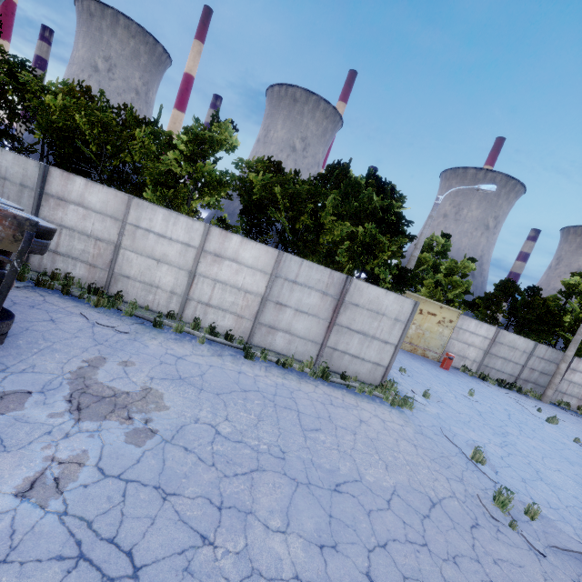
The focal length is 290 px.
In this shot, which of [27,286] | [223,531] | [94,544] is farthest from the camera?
[27,286]

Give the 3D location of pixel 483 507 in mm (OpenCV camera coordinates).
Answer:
(4410, 4973, 6672)

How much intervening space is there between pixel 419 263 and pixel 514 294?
1033 cm

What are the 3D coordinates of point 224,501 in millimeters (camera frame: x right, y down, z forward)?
(-1038, 3270, 4520)

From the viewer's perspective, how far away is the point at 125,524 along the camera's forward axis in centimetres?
373

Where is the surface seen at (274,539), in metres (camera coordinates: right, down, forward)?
(-0.24, 3.61, 4.23)

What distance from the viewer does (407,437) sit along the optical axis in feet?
28.1

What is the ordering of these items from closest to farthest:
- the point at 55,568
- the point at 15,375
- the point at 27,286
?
the point at 55,568 → the point at 15,375 → the point at 27,286

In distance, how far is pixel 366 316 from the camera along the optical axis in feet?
36.4

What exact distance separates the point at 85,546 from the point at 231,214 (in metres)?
81.2

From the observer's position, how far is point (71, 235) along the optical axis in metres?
10.2

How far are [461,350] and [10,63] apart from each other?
101ft

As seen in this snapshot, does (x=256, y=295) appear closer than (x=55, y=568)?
No

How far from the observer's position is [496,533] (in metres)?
6.02

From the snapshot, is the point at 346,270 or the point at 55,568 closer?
the point at 55,568

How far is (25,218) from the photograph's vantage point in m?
5.34

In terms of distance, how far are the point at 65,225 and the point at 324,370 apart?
1045 centimetres

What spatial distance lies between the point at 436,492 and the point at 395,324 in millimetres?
5688

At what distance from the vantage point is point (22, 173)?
974cm

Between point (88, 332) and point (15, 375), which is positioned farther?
point (88, 332)

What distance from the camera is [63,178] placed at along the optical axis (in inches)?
391

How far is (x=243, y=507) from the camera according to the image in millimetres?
4531

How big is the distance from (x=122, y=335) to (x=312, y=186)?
11.2 m
